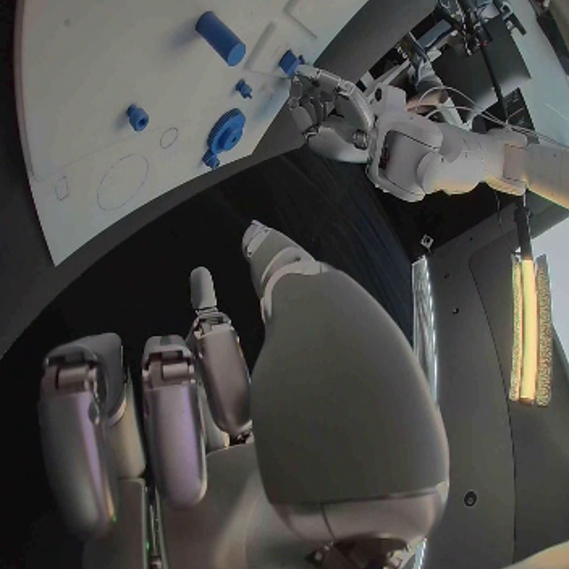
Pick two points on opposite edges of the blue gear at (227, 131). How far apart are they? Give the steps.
Actual size ≈ 7.8 cm
Edges: (204, 163), (242, 112)
Apparent size = √((242 - 204)² + (163 - 112)²) = 64 px
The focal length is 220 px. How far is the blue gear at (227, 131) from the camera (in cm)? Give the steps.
Depth = focal length × actual size / apparent size = 220 × 7.8 / 64 = 26.8 cm
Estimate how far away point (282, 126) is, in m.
0.447
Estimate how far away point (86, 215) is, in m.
0.166
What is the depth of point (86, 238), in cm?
18.8
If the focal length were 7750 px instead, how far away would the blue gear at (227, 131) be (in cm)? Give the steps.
Depth = focal length × actual size / apparent size = 7750 × 7.8 / 64 = 944.5 cm
